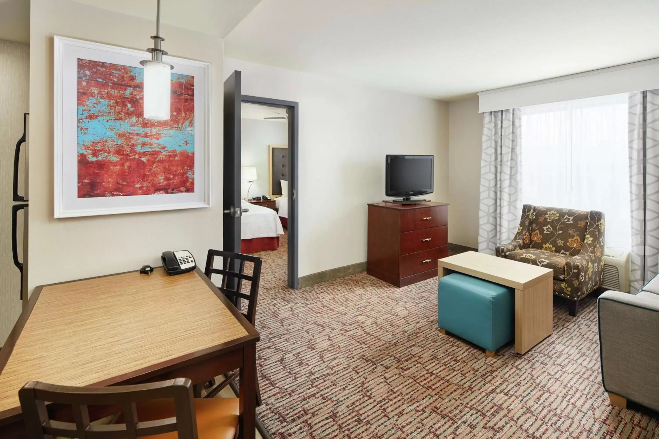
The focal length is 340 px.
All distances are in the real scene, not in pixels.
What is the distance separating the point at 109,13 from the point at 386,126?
3.31 m

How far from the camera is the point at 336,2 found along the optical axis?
6.97 feet

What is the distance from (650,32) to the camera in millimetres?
2588

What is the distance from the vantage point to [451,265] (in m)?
2.89

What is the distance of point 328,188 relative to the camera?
4082 mm

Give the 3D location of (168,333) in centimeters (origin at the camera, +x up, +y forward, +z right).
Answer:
(-43, 128, -60)

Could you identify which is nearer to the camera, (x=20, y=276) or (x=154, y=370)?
(x=154, y=370)

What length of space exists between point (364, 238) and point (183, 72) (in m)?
2.97

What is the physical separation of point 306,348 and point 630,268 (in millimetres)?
3482

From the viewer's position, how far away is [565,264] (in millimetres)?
3205

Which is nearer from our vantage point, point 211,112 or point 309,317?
point 211,112

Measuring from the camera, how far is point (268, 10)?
7.33 ft

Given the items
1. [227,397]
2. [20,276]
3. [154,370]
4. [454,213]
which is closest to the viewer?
[154,370]

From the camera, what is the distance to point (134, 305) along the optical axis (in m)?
1.54

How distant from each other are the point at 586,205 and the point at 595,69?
58.2 inches

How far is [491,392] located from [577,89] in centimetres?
342

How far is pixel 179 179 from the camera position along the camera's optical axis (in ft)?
7.18

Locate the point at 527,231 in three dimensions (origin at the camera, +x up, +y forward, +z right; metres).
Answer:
(-0.14, 4.05, 2.34)

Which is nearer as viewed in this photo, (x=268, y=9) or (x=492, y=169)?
(x=268, y=9)

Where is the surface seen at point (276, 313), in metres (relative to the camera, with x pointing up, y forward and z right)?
(-0.89, 3.25, -0.51)

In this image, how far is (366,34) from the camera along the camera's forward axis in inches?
103

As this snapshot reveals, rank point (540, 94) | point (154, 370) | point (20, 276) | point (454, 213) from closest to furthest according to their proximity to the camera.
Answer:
point (154, 370)
point (20, 276)
point (540, 94)
point (454, 213)

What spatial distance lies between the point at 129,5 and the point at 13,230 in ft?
4.99
